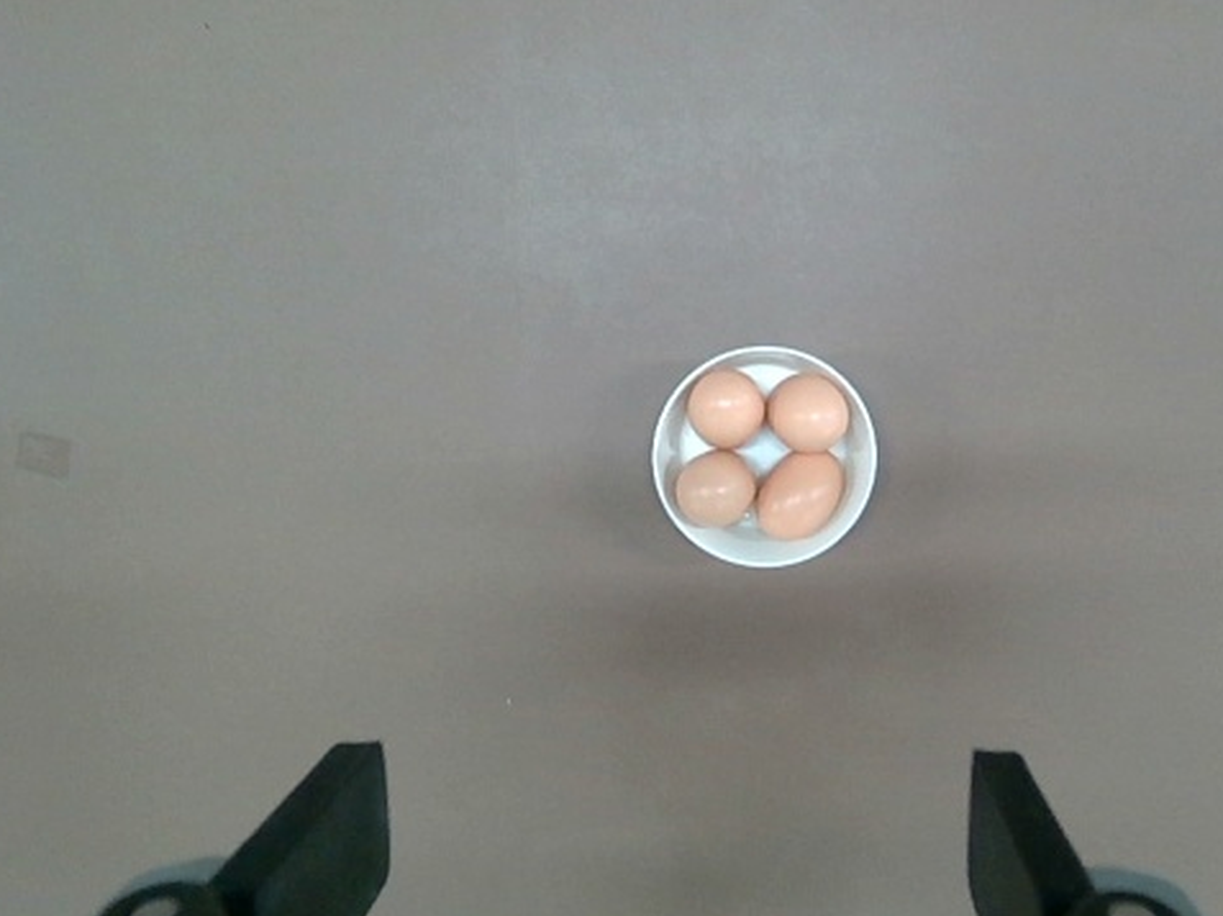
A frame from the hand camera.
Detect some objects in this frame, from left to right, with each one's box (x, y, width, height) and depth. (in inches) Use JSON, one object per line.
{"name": "white bowl", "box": [651, 346, 226, 221], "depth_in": 21.7}
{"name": "brown egg", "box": [674, 449, 82, 77], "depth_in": 20.8}
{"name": "brown egg", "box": [687, 367, 77, 82], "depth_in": 20.5}
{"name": "brown egg", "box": [756, 452, 88, 89], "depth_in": 21.0}
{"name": "brown egg", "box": [767, 372, 82, 80], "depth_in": 20.7}

